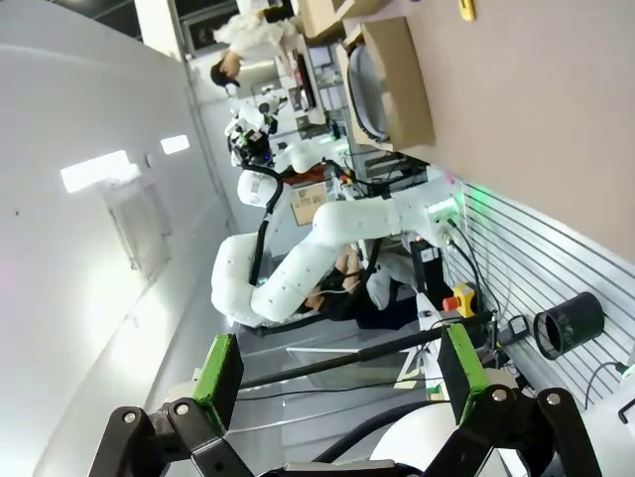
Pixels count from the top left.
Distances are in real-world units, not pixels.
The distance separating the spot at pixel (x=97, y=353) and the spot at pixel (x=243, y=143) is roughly 179.5 cm.
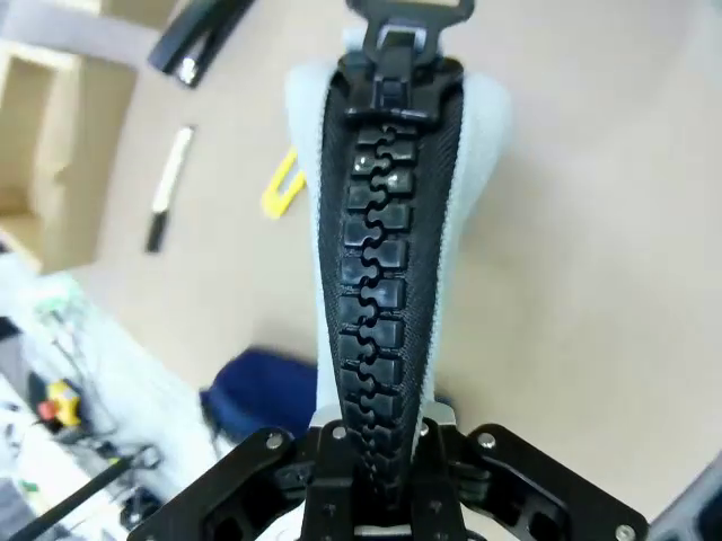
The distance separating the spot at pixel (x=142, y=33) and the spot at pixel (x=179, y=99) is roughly 11.0 cm.
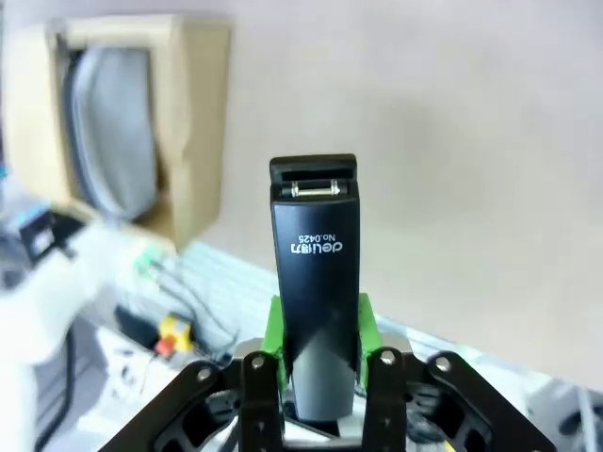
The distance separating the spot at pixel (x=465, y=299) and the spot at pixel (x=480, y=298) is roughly 1.8 cm.
